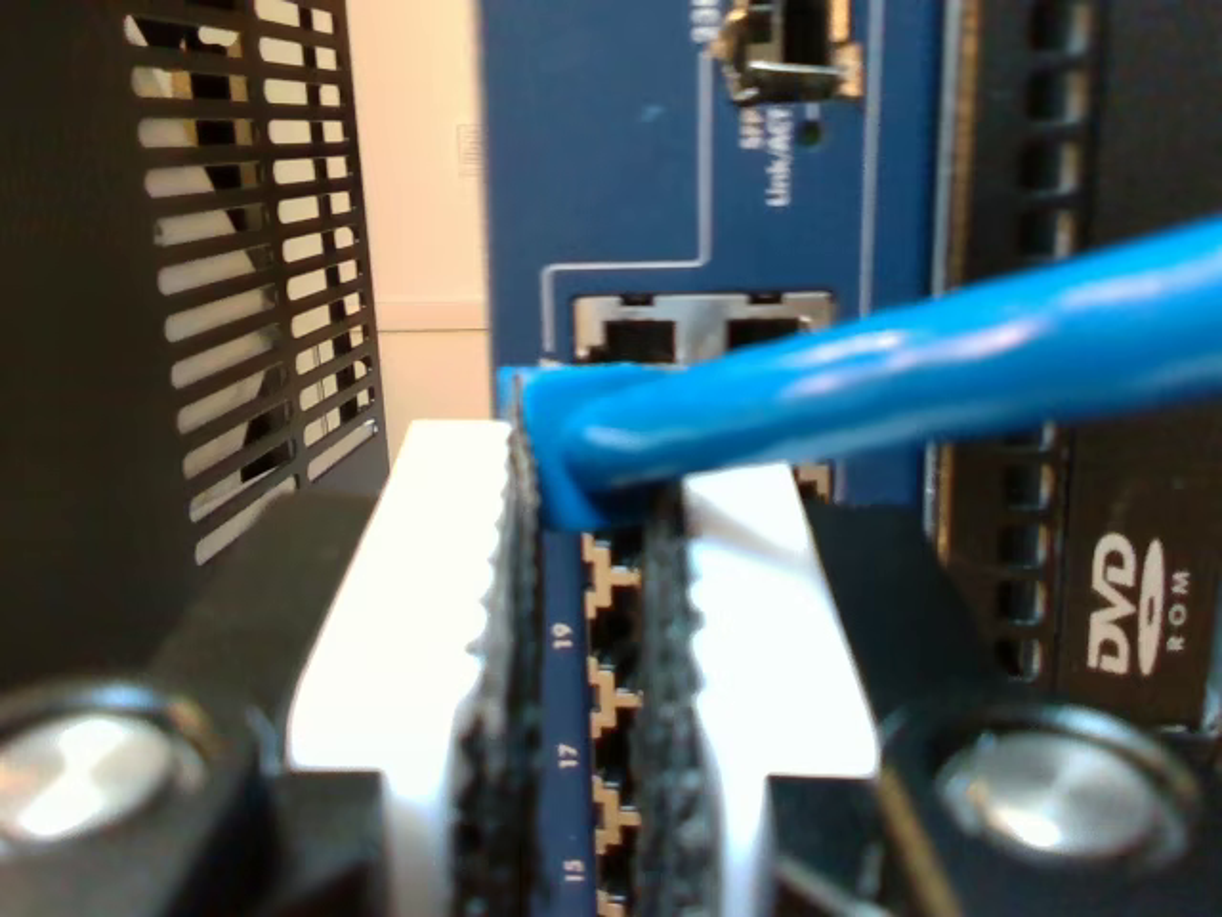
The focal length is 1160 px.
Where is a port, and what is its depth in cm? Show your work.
Pixel: (783, 48)
Endpoints: (717, 54), (860, 46)
Apparent size = sqrt((860 - 717)**2 + (54 - 46)**2) = 143 px
Actual size ~ 1.4 cm
Distance from the camera = focal length * actual size / apparent size = 1160 * 1.4 / 143 = 11.4 cm
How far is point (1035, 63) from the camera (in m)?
0.10
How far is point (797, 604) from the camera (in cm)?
8.2
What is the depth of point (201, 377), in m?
0.38
